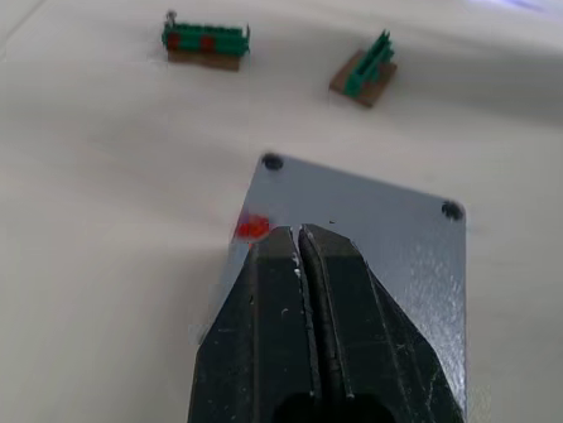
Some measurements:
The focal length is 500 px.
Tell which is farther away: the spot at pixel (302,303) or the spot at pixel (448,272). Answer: spot at pixel (448,272)
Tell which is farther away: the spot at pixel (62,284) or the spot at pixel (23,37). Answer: spot at pixel (23,37)
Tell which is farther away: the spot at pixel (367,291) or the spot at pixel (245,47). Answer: spot at pixel (245,47)
